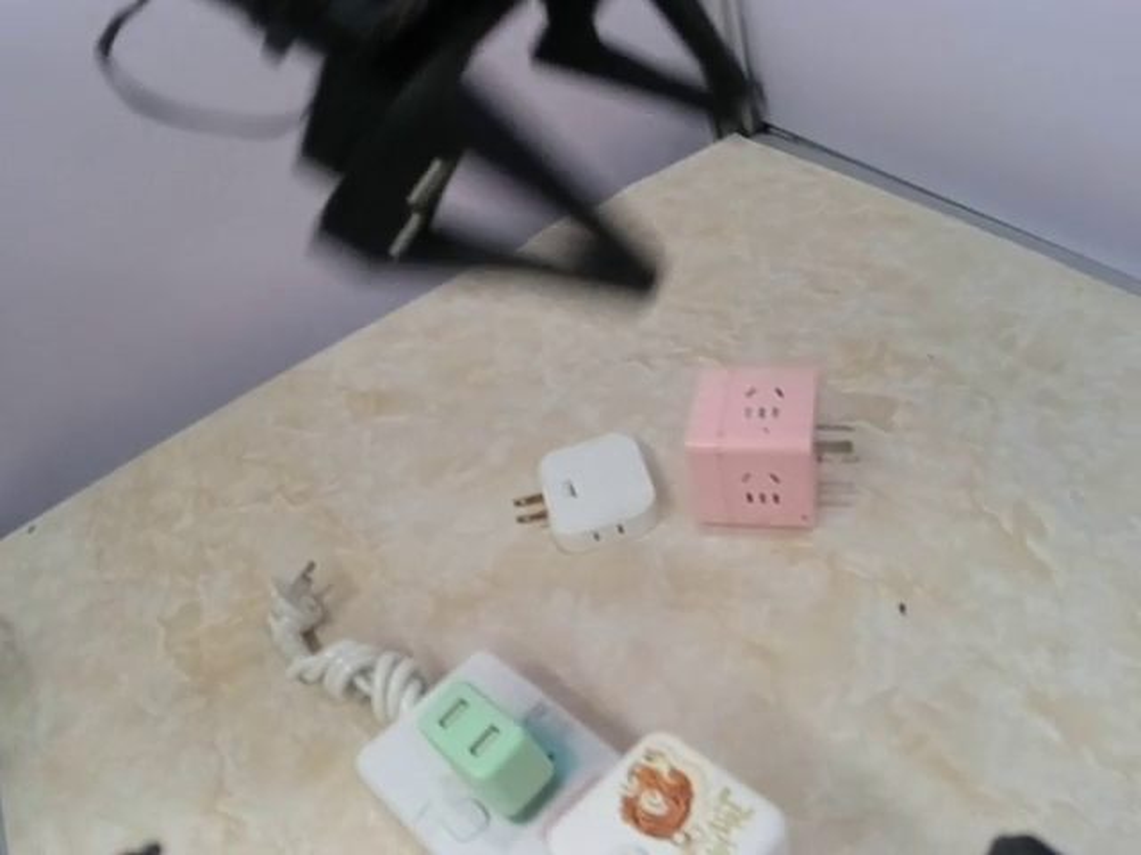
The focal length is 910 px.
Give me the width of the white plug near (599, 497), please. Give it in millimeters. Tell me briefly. Looks like 74 mm.
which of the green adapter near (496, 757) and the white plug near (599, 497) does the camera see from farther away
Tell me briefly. The white plug, it's more distant.
